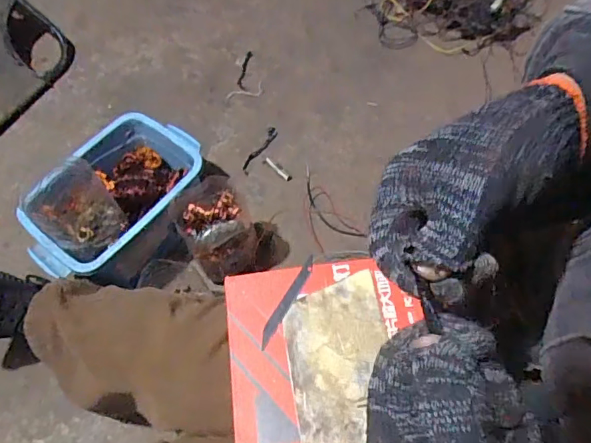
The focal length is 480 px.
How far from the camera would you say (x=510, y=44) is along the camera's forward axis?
3.364 ft

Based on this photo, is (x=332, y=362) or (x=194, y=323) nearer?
(x=332, y=362)

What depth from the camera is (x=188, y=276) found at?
32.32 inches

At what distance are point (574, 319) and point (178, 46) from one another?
3.241 ft

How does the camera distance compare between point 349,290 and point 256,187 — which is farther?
point 256,187

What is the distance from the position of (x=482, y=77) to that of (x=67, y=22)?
0.991m

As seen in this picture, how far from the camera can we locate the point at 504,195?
0.712ft

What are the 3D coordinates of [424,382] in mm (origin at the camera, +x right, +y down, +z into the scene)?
(51, 63, 191)

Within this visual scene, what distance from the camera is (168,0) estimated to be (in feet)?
3.886

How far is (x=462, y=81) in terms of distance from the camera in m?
1.000

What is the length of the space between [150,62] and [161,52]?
3.5cm

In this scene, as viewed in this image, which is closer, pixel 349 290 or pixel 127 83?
pixel 349 290

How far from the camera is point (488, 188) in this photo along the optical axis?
0.715 feet

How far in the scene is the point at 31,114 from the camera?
3.439ft

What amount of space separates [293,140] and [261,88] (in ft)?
0.512

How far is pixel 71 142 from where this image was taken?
1023 millimetres

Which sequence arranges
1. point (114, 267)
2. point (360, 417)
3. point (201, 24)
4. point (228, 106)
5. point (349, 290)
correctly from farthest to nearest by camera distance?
point (201, 24) → point (228, 106) → point (114, 267) → point (349, 290) → point (360, 417)

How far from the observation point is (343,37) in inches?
41.17

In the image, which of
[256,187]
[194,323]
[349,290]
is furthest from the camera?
[256,187]

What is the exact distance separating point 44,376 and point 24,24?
762mm

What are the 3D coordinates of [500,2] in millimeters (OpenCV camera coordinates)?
(421, -449, 995)

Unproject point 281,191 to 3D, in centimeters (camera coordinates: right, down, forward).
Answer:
(-2.6, -5.7, 91.7)

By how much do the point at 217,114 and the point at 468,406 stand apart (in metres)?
0.910
